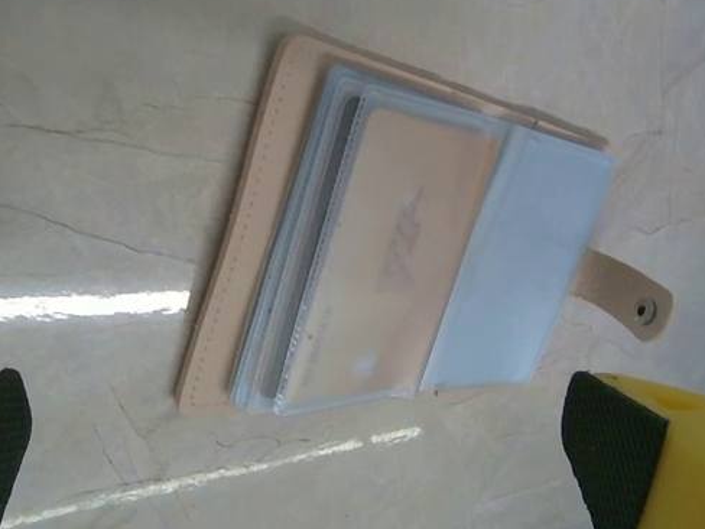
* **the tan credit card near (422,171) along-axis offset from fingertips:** 8 centimetres
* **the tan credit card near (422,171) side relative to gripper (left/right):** Right
